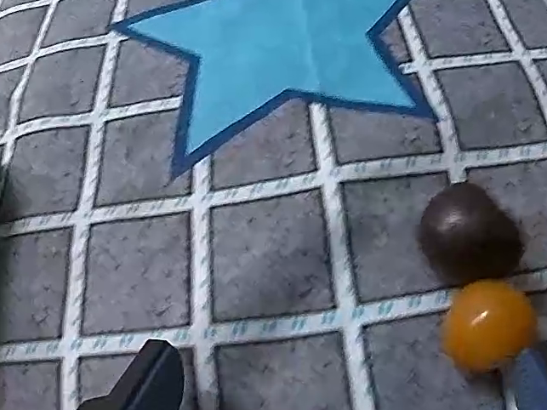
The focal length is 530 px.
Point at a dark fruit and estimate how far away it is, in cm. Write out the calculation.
Position in the image: (467, 237)
Edge pixels: (431, 201), (503, 276)
Size in the image = sqrt((503 - 431)^2 + (276 - 201)^2) = 104 px
Actual size ≈ 2.7 cm
Depth = focal length * actual size / size in the image = 530 * 2.7 / 104 = 13.8 cm
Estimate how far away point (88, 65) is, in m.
0.19
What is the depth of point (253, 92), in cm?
17.6
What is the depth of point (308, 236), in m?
0.15
